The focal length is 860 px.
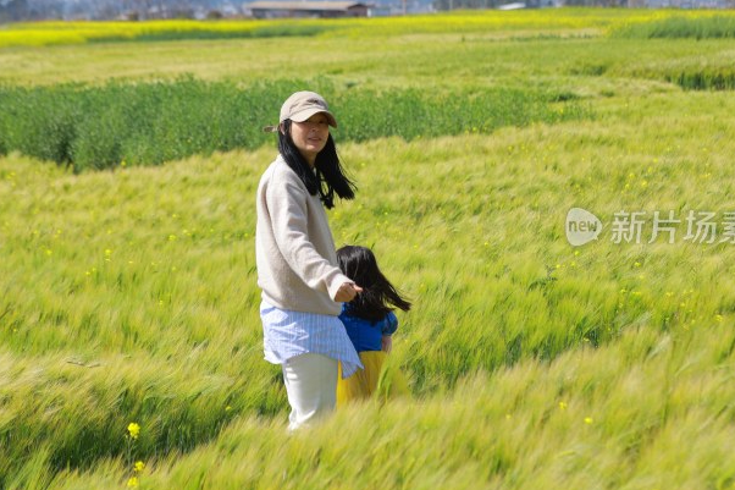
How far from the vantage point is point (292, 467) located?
8.65ft

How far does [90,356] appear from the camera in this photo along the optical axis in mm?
3797

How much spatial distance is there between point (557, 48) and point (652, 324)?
28.8 m

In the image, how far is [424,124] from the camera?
1353 centimetres

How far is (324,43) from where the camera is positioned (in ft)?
159

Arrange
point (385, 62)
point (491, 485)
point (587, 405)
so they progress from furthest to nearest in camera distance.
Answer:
point (385, 62) > point (587, 405) > point (491, 485)

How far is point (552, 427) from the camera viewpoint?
2960mm

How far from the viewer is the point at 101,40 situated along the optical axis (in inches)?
2517

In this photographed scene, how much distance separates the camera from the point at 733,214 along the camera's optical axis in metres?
6.58

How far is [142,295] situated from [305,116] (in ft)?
7.41

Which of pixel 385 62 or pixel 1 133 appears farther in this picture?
pixel 385 62

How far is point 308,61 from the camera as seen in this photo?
32505 mm

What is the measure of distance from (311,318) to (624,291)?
2401mm

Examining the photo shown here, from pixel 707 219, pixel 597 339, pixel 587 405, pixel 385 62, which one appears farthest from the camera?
pixel 385 62

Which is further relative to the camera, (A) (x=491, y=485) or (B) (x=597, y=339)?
(B) (x=597, y=339)

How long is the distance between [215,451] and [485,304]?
2.19m

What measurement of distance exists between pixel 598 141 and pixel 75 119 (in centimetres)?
801

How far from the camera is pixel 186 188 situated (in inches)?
339

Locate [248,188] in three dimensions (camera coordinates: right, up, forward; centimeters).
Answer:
(-119, 56, 861)

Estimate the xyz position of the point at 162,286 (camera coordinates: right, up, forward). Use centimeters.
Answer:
(-122, -25, 514)

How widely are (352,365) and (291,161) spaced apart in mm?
815

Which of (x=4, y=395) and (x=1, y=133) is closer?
(x=4, y=395)

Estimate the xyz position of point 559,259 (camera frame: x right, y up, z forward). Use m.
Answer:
(1.25, -0.09, 5.67)
